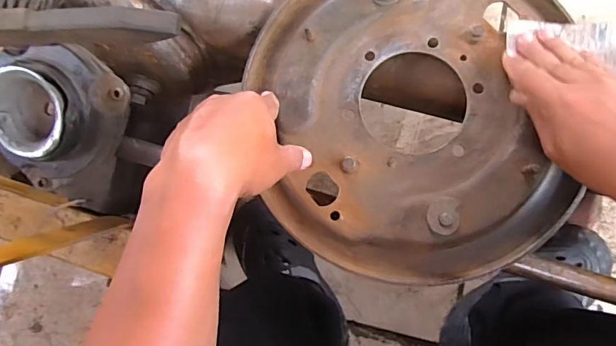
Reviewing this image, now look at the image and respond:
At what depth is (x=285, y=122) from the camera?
0.388m

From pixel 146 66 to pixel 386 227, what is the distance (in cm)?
28.2

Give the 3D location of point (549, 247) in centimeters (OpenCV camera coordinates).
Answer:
(34.8, 10.7, 61.3)

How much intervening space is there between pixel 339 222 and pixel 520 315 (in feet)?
0.964

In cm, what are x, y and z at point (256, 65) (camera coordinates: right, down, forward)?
(-4.8, -10.2, 40.5)

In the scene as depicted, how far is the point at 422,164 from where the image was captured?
0.363m

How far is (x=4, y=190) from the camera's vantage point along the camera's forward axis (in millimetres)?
646

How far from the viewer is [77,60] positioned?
377mm

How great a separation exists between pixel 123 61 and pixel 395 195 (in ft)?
0.961

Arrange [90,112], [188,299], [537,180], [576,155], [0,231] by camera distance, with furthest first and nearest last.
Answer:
[0,231], [90,112], [537,180], [576,155], [188,299]

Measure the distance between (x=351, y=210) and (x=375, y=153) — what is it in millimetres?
53

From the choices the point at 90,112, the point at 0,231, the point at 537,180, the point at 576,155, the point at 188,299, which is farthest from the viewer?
the point at 0,231

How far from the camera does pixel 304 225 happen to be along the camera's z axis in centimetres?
38.4

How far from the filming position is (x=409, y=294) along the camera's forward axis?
70.1 cm

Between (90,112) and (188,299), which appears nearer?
(188,299)

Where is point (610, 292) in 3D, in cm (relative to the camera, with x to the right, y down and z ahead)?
(24.6, 9.7, 34.7)

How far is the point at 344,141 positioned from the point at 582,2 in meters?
0.595

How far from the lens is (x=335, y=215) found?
1.232 ft

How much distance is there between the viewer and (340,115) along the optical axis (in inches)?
14.90

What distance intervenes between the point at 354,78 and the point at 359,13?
6.0 centimetres

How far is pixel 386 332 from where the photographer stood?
70.0cm

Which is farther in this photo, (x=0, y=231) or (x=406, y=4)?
(x=0, y=231)
